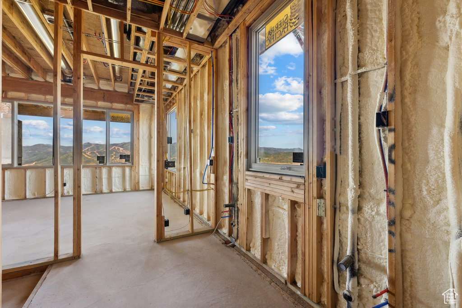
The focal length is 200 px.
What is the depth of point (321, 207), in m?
1.503
